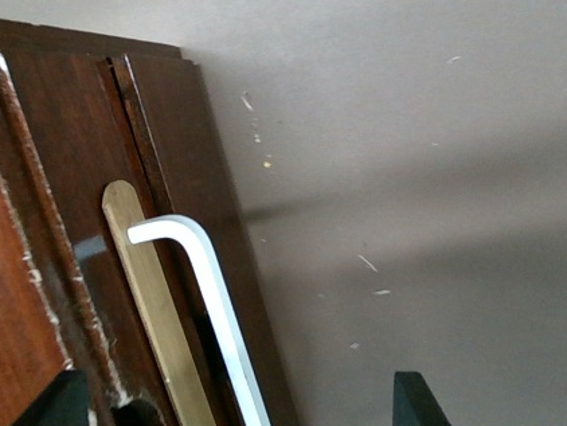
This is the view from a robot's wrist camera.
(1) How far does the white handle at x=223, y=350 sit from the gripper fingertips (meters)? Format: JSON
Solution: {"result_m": 0.056}
